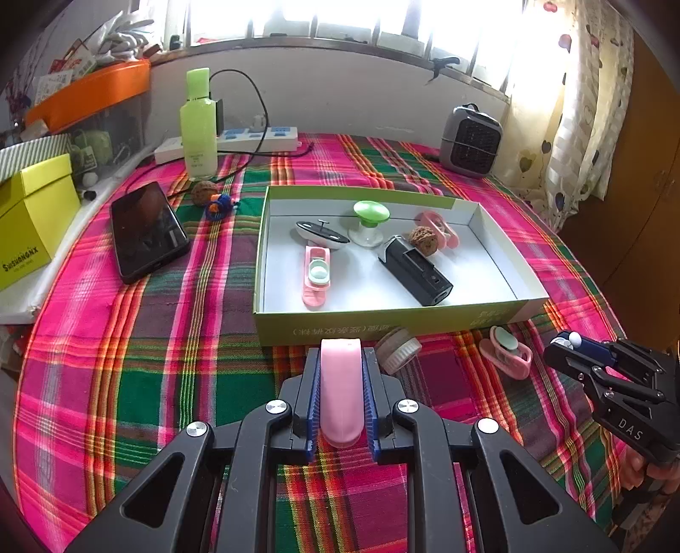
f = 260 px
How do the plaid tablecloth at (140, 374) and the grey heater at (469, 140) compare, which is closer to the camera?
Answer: The plaid tablecloth
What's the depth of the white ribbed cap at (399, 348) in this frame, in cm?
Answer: Roughly 14.5 centimeters
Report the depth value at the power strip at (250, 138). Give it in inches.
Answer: Roughly 13.8 inches
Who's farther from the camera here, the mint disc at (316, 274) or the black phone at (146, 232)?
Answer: The black phone
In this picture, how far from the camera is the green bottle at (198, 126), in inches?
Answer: Roughly 9.5 inches
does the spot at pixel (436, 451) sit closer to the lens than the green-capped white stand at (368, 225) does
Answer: Yes
